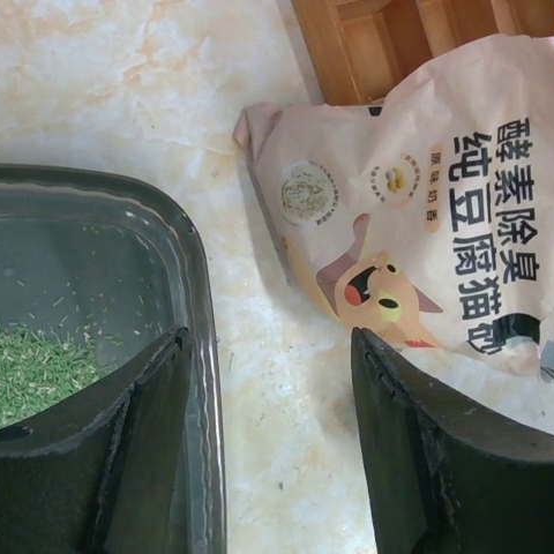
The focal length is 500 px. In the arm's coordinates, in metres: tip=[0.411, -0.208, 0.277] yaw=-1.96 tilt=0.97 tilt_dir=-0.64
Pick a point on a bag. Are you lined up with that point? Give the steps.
Bag: at (461, 216)
Going straight down, the gripper lands at: (160, 317)
Error right in the image ≈ 0.160 m
Error up in the image ≈ 0.065 m
Image right, in the arm's axes = (cos(yaw), sin(yaw)) = (cos(-1.96), sin(-1.96)) = (-0.379, -0.925)
Image up, in the arm's axes = (-sin(yaw), cos(yaw)) = (0.925, -0.379)
Move = error right * image right + error up * image up = 0.160 * (-0.379, -0.925) + 0.065 * (0.925, -0.379) = (-0.001, -0.173) m
New position = tip + move = (0.411, -0.208) + (-0.001, -0.173) = (0.410, -0.381) m
Distance to move = sqrt((-0.001)^2 + (-0.173)^2) = 0.173 m
Lined up (within 0.02 m)? 0.173 >= 0.02, so no
